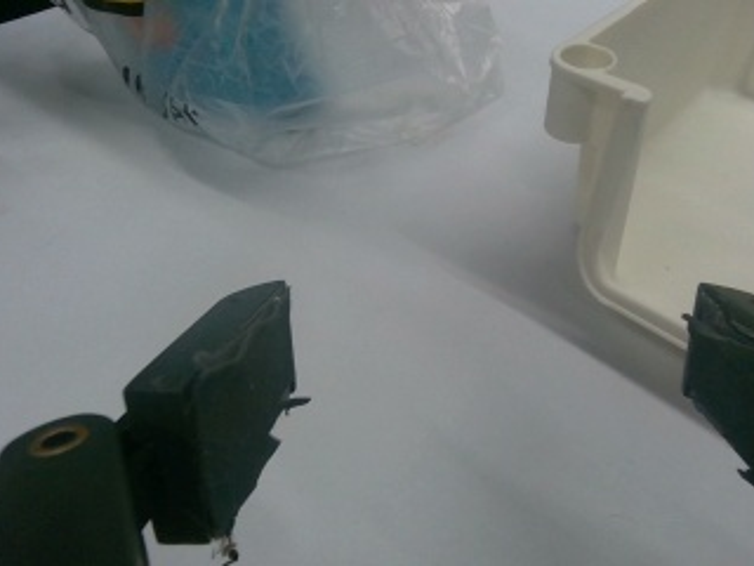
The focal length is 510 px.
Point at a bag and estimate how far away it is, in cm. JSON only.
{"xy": [298, 71], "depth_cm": 24.0}
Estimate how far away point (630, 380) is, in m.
0.171
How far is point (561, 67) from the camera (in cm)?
14.9
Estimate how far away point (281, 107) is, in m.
0.244
